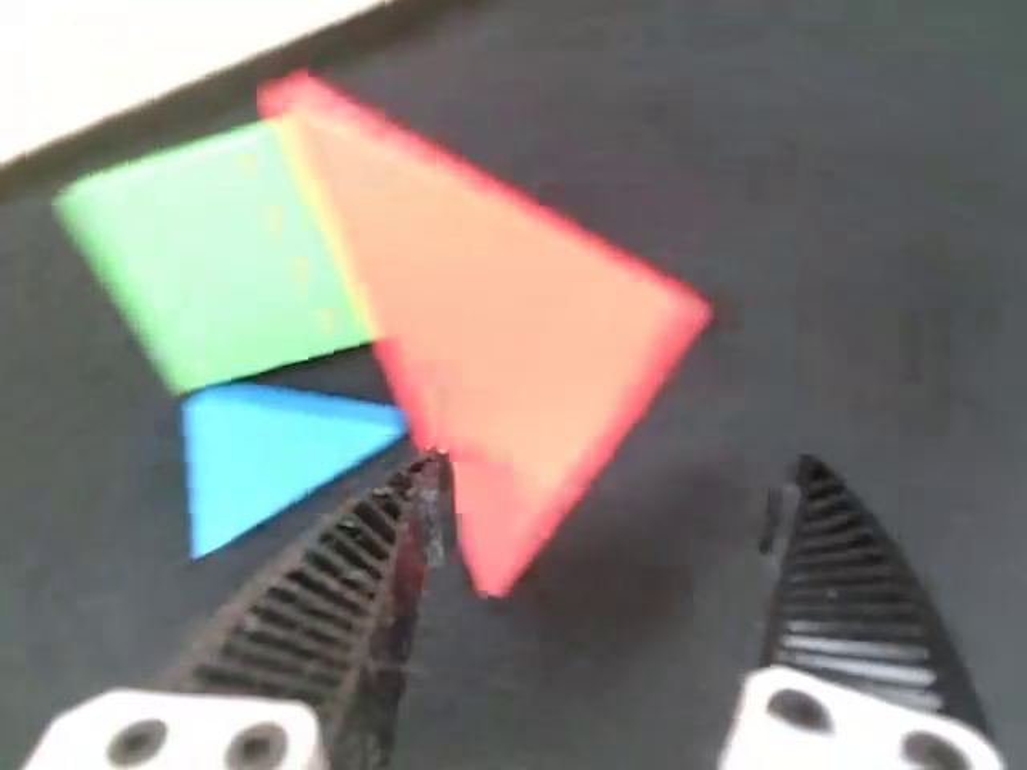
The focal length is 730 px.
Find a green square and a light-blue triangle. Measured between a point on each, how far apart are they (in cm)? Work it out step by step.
Green square: pixel (217, 247), depth: about 11.7 cm
Light-blue triangle: pixel (265, 457), depth: about 13.3 cm
Offset in the image plane: about 3.5 cm
Depth offset = 13.3 - 11.7 = 1.6 cm
Straight-line distance = sqrt(offset in the image plane^2 + depth offset^2) = sqrt(3.5^2 + 1.6^2) = 3.8 cm
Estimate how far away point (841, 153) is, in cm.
12.1
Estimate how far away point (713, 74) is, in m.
0.12
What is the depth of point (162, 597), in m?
0.16
